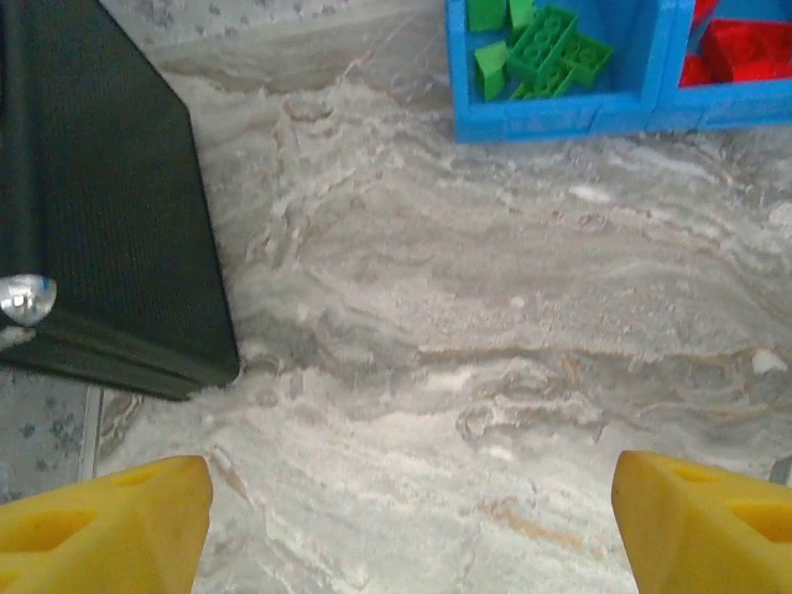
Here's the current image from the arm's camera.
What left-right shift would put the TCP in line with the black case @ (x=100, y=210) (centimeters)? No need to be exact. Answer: Left by 17 cm
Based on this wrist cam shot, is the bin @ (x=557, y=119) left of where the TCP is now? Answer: No
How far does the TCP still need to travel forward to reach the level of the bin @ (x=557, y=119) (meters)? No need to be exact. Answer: 0.34 m
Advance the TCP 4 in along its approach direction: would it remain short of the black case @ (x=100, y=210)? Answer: Yes
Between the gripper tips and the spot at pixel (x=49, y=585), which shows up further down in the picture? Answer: The spot at pixel (x=49, y=585)
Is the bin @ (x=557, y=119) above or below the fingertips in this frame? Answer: Above
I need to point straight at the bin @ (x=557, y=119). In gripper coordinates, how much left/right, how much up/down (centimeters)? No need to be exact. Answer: Right by 12 cm; up by 3 cm
